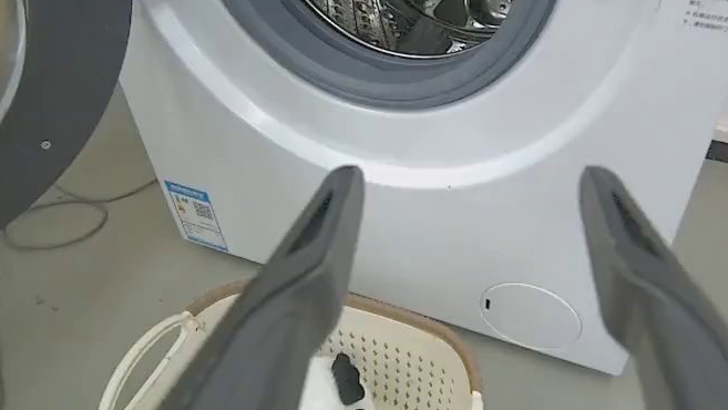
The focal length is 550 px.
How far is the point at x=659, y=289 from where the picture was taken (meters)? 0.074 meters
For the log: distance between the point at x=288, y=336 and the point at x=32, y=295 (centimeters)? 88.0 centimeters
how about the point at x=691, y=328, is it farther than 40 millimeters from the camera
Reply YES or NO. YES
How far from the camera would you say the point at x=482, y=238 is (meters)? 0.553 meters
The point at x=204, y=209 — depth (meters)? 0.760 meters
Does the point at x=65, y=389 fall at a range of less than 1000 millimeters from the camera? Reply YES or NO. YES
